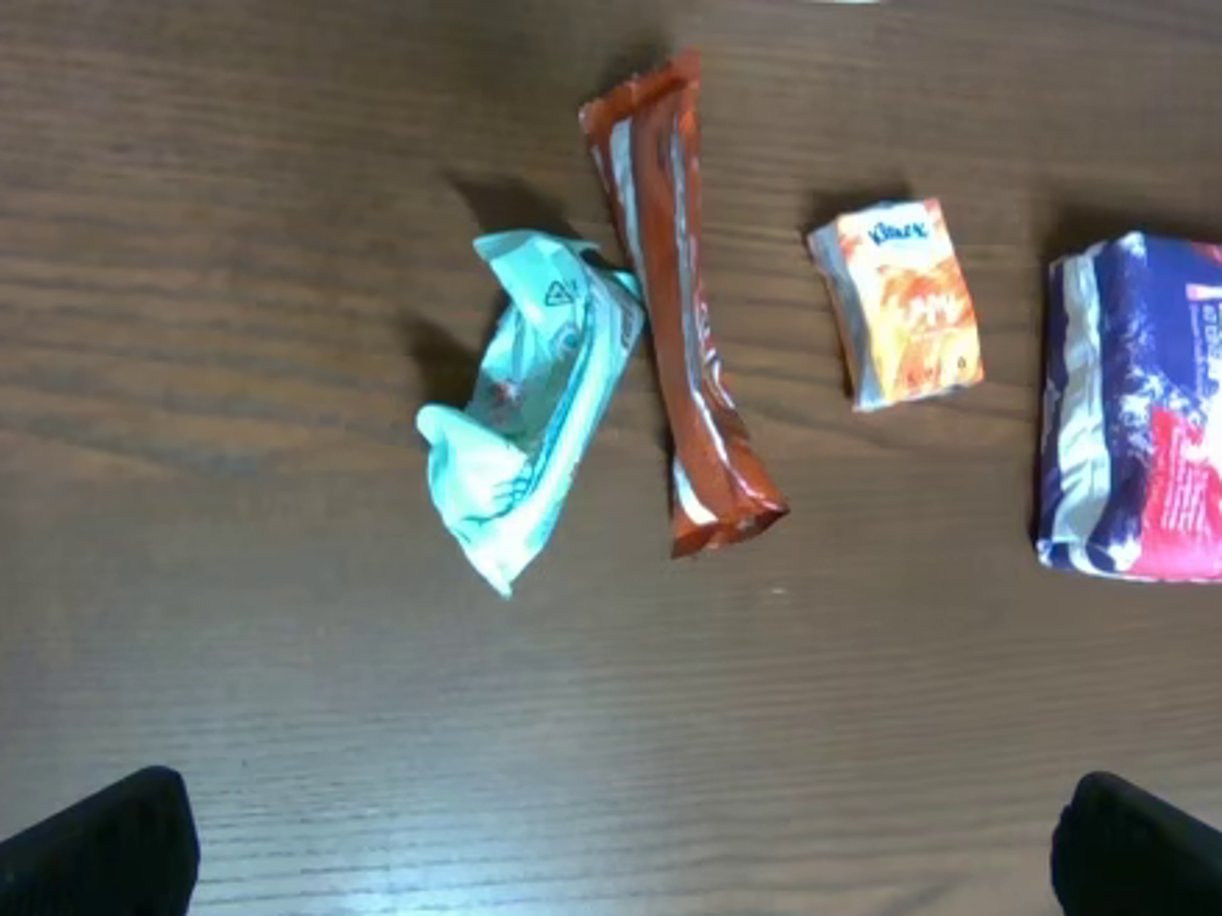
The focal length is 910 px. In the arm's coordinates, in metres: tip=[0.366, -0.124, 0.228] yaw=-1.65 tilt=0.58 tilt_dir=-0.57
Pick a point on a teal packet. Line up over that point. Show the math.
Teal packet: pixel (510, 444)
Going straight down, the gripper lands at: (421, 629)
Offset right in the image ≈ 0.021 m
Offset up in the image ≈ 0.061 m
Image right, in the arm's axes = (cos(yaw), sin(yaw)) = (cos(-1.65), sin(-1.65)) = (-0.079, -0.997)
Image up, in the arm's axes = (-sin(yaw), cos(yaw)) = (0.997, -0.079)
Move = offset right · image right + offset up · image up = 0.021 · (-0.079, -0.997) + 0.061 · (0.997, -0.079) = (0.059, -0.026) m
Target = tip + move = (0.366, -0.124) + (0.059, -0.026) = (0.425, -0.150) m
Distance to move = √(0.059² + (-0.026)²) = 0.064 m
Lined up already (within 0.02 m)? 0.064 ≥ 0.02, so no
